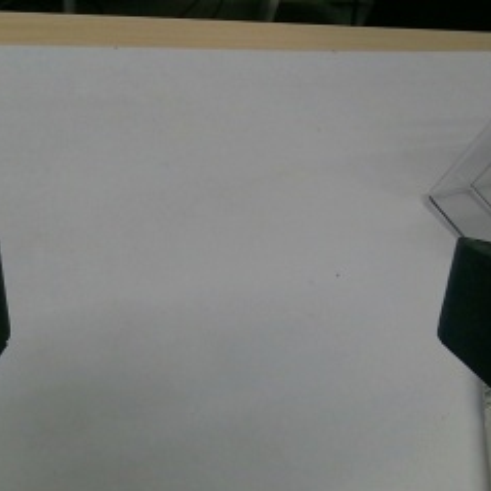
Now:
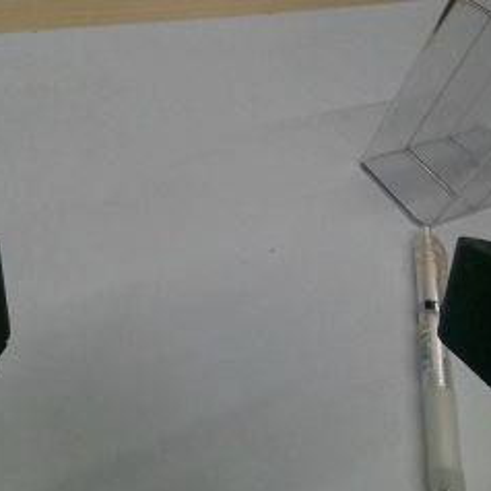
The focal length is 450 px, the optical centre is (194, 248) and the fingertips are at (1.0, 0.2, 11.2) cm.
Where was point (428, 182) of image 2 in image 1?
out of view
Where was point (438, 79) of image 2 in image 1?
out of view
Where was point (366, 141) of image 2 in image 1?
[434, 179]
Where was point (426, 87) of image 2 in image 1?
out of view
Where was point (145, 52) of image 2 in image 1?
[219, 76]
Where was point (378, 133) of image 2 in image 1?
[449, 172]
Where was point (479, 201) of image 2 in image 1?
out of view
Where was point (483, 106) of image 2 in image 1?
out of view
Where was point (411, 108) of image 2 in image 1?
[485, 152]
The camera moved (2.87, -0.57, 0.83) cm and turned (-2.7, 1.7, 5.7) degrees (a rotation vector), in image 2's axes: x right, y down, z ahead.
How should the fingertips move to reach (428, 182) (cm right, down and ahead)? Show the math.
Match in image 1: out of view, so can't triangulate
Estimated depth ≈ 25.5 cm
Right of the camera = (x - centre x) * depth / focal length = (428 - 194) * 25.5 / 450 = 13.3 cm
Down from the camera = (y - centre y) * depth / focal length = (182 - 248) * 25.5 / 450 = -3.7 cm
Offset = (right, down, depth) - fingertips = (13.3, -3.7, 25.5) - (1.0, 0.2, 11.2) = (12.3, -3.9, 14.3) cm
Between the fingers? no
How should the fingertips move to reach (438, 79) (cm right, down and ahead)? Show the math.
Match in image 1: out of view, so can't triangulate
Estimated depth ≈ 21.8 cm
Right of the camera ≈ 12.0 cm
Down from the camera ≈ -8.3 cm
Offset = (right, down, depth) - fingertips = (12.0, -8.3, 21.8) - (1.0, 0.2, 11.2) = (11.0, -8.5, 10.6) cm
Between the fingers? no
